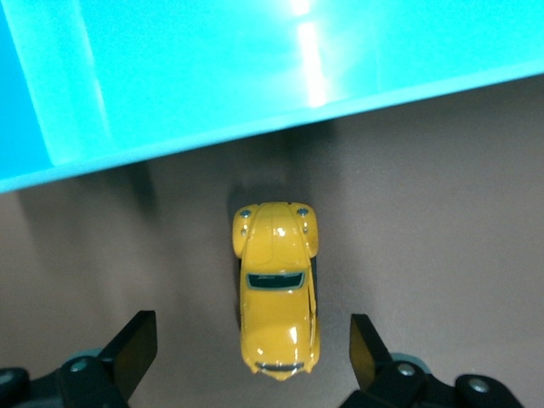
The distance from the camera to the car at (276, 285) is 17cm.
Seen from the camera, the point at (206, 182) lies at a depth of 20cm.
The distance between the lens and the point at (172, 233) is 20cm.
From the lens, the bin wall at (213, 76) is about 19cm away.
